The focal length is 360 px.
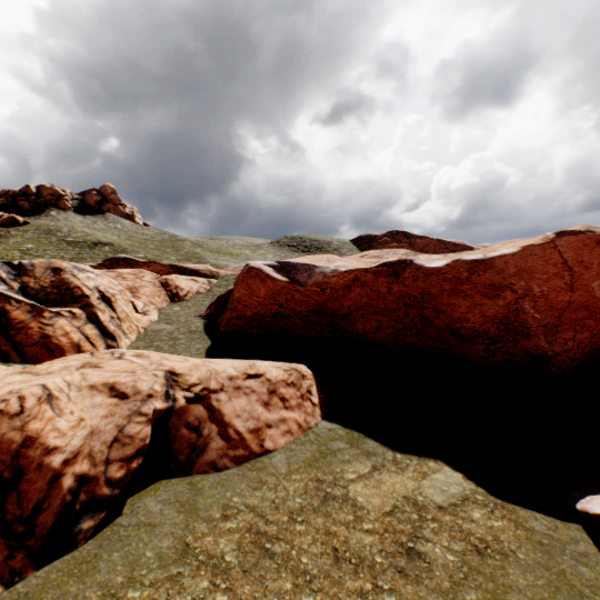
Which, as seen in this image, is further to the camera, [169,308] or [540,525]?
[169,308]

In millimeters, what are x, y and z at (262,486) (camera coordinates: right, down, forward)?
(-1334, 6654, 13114)

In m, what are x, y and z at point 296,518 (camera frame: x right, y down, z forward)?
(-0.12, 7.03, 11.85)

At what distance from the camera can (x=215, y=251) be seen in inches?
2370

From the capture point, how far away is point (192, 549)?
411 inches

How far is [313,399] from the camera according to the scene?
1769cm

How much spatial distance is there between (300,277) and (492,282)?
1196cm

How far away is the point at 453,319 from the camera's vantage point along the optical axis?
71.1 feet

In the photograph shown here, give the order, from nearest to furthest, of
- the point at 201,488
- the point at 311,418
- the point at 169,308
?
the point at 201,488 → the point at 311,418 → the point at 169,308

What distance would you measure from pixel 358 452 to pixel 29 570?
1087cm

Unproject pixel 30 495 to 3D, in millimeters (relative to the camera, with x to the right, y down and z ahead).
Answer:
(-7321, 5275, 9935)

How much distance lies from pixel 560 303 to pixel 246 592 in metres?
20.6

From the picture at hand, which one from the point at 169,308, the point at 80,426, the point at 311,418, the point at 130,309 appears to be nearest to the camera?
the point at 80,426

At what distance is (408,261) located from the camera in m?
21.8

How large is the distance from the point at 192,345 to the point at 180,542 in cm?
1552

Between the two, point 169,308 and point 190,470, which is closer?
point 190,470

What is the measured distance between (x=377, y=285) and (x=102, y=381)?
1615 cm

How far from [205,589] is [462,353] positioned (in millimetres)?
19122

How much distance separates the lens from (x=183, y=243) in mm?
64328

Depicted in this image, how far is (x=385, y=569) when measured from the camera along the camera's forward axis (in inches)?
407

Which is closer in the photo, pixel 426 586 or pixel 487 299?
pixel 426 586

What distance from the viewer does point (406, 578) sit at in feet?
33.2

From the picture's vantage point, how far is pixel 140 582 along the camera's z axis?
942cm
